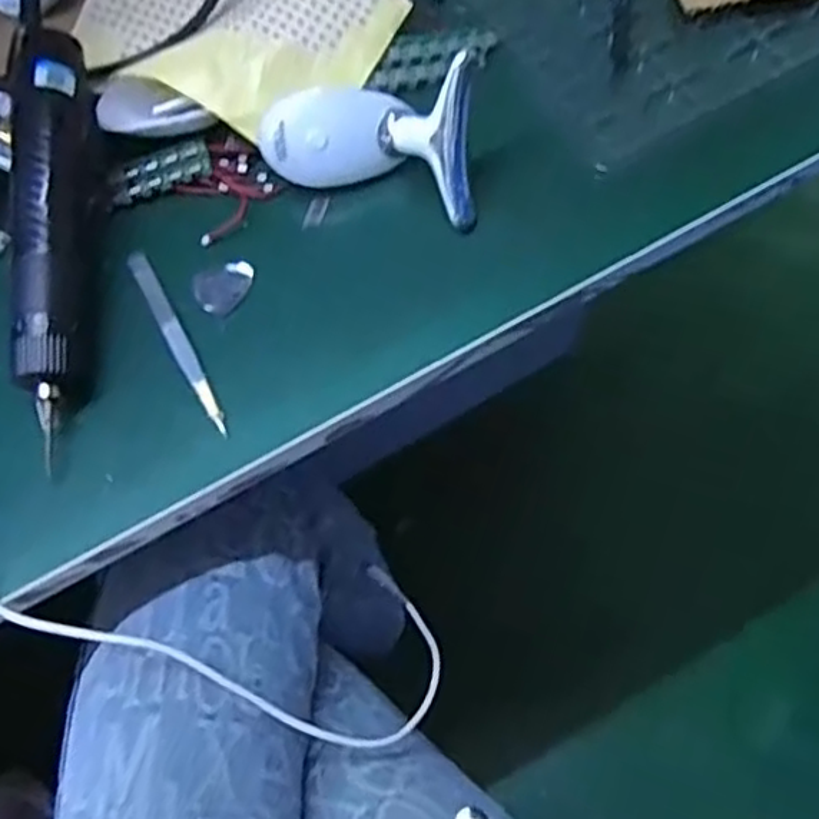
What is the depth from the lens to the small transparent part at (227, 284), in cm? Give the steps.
Opposite edges: (192, 283), (253, 283)
Actual span across the view ≈ 3.2 cm
Span in pixels = 253 - 192 = 61 px
Focal length ≈ 840 px
Distance from the camera = focal length · actual span / span in pixels = 840 · 3.2 / 61 = 44.1 cm
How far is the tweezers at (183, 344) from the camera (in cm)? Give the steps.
Opposite edges: (133, 254), (226, 437)
Actual span across the view ≈ 10.6 cm
Span in pixels = √((226 - 133)² + (437 - 254)²) = 205 px
Distance from the camera = focal length · actual span / span in pixels = 840 · 10.6 / 205 = 43.4 cm
